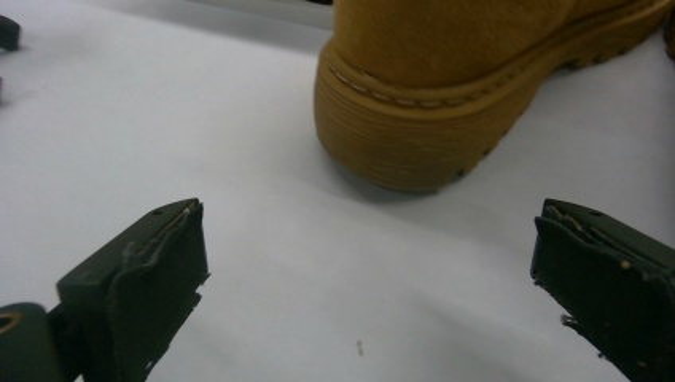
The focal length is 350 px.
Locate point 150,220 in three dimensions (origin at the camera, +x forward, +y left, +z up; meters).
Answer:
(0.076, 0.041, -0.007)

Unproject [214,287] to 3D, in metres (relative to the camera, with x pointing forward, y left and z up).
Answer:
(0.141, 0.050, -0.040)

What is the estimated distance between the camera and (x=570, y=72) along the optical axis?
0.202 meters

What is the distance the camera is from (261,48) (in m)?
0.250

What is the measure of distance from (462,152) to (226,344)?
0.387 feet

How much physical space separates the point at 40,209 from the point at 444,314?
0.201m

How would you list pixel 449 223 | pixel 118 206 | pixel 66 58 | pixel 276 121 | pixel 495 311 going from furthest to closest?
pixel 66 58, pixel 276 121, pixel 118 206, pixel 449 223, pixel 495 311

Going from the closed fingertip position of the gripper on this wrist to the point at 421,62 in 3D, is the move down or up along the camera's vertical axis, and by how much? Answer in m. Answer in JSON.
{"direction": "up", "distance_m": 0.050}

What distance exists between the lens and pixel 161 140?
199 millimetres

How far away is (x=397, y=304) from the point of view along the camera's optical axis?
13.1 centimetres

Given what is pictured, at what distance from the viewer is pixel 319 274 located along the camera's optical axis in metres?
0.141

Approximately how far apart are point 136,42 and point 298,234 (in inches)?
9.22

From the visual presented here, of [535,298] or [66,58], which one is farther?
[66,58]

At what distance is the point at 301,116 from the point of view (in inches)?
7.85

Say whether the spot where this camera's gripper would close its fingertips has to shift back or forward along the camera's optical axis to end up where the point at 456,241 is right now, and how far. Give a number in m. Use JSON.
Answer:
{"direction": "forward", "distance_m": 0.032}

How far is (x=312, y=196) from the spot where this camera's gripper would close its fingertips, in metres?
0.056

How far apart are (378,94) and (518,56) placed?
57mm

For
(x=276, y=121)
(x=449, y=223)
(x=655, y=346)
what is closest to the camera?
(x=655, y=346)

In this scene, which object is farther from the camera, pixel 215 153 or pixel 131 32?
pixel 131 32

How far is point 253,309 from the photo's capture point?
0.135 meters

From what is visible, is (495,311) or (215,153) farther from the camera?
(215,153)

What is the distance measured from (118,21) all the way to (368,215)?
0.298m

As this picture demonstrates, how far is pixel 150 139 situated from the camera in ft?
0.660

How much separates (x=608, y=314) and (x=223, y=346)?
0.117 m

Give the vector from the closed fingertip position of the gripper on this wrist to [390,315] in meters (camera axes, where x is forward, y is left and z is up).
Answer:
(0.016, -0.011, -0.040)

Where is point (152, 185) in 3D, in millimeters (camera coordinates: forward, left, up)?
(178, 96, 3)

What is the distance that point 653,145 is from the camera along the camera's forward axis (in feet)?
0.541
